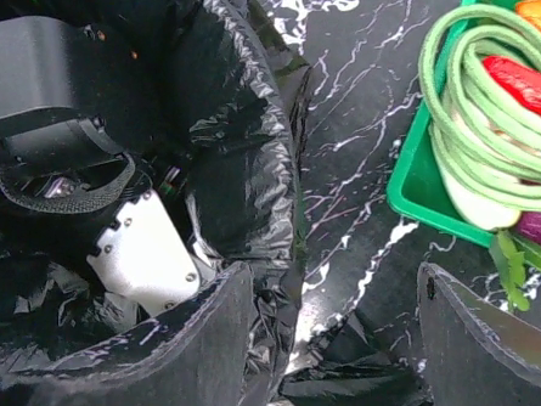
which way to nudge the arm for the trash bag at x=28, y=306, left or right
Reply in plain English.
The trash bag at x=28, y=306? left.

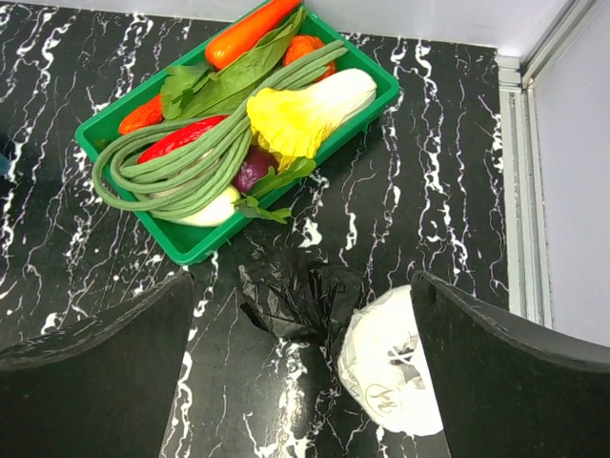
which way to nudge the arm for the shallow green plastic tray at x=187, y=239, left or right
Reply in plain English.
The shallow green plastic tray at x=187, y=239? left.

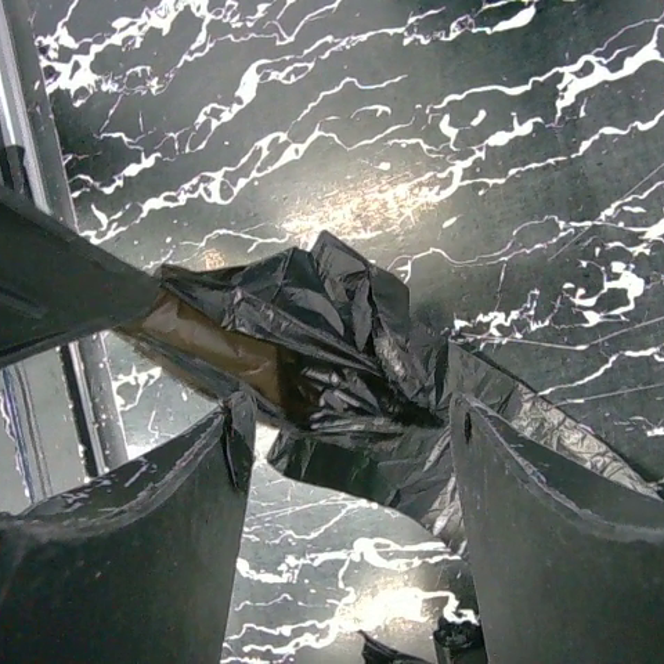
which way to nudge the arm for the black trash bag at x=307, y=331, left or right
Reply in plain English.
The black trash bag at x=307, y=331? left.

